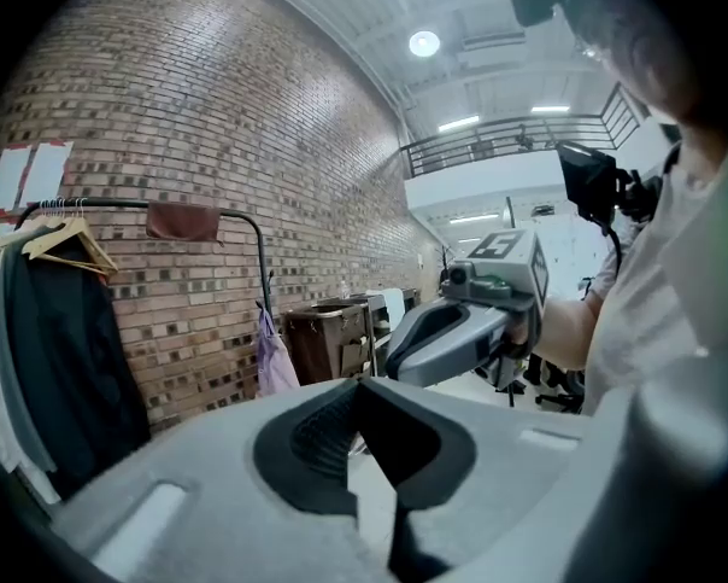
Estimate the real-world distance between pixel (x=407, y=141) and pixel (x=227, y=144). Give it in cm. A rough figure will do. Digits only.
385
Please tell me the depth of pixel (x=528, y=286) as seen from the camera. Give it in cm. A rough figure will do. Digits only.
13
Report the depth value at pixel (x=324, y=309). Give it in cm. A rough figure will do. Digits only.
120
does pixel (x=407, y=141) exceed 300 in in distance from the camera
Nope
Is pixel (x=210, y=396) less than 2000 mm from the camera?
Yep
